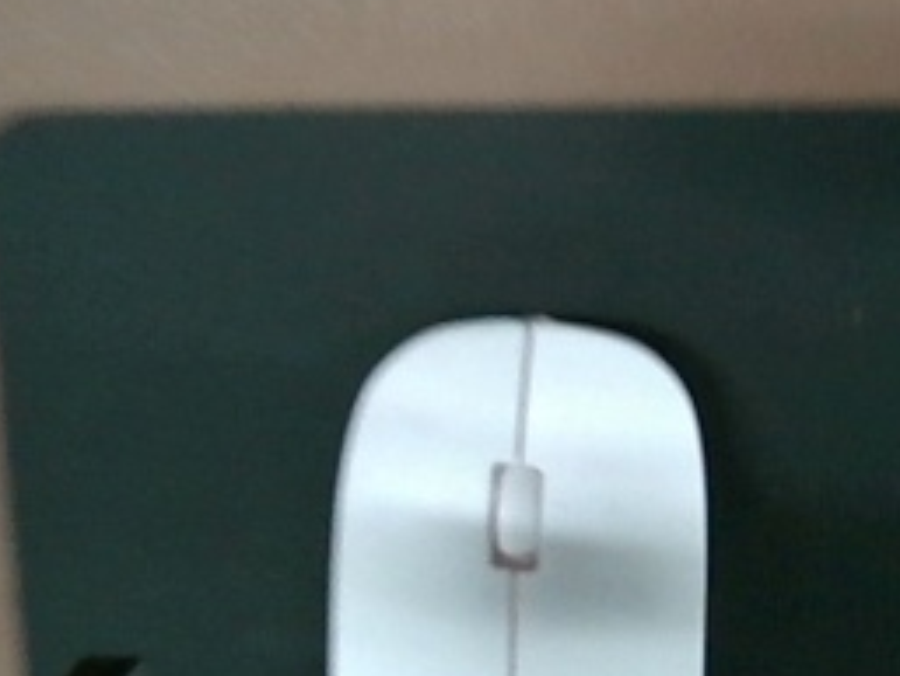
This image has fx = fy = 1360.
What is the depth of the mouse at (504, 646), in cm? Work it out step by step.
Actual span: about 5.9 cm
Edges: (331, 642), (706, 652)
Apparent span = sqrt((706 - 331)^2 + (652 - 642)^2) = 375 px
Depth = focal length * actual span / apparent span = 1360 * 5.9 / 375 = 21.4 cm
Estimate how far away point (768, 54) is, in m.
0.211
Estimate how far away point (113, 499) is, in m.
0.234
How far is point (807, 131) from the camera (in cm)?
21.2
